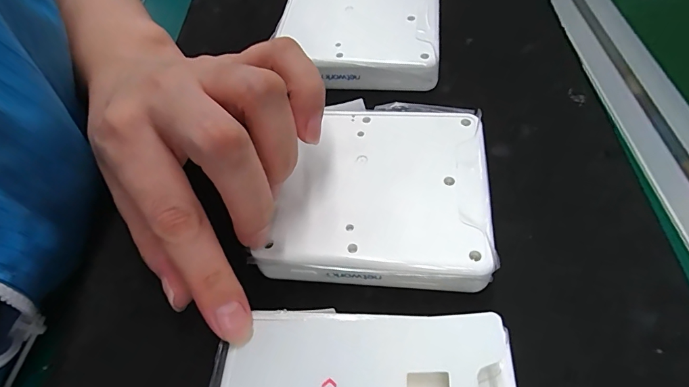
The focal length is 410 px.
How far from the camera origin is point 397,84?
0.757ft

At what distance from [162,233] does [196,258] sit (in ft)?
0.048

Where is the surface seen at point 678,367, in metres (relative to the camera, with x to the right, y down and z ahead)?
(0.116, 0.060, 0.144)

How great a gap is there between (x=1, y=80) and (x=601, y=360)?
23.3 centimetres

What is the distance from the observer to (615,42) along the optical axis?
0.822 feet

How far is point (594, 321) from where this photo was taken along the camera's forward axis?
156 millimetres

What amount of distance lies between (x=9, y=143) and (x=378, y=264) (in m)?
0.138

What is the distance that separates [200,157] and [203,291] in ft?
0.149

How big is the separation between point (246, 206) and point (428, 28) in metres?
0.159

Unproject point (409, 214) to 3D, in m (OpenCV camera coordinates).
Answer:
(0.026, 0.009, 0.168)

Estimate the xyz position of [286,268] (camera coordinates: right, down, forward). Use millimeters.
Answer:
(-23, 30, 165)

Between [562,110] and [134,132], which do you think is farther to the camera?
[562,110]

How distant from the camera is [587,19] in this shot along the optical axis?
0.267 m

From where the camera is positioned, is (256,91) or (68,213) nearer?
(256,91)

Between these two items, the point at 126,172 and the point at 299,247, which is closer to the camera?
the point at 126,172

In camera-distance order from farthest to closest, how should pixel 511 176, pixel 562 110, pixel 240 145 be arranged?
pixel 562 110 → pixel 511 176 → pixel 240 145

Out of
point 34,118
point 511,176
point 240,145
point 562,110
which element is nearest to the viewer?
point 240,145

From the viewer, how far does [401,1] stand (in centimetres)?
25.2

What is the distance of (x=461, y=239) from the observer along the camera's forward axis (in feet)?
0.522

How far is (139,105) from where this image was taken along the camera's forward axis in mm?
147

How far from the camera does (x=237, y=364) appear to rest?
0.141 metres

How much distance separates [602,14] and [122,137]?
284 mm

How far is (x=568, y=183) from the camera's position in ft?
0.625
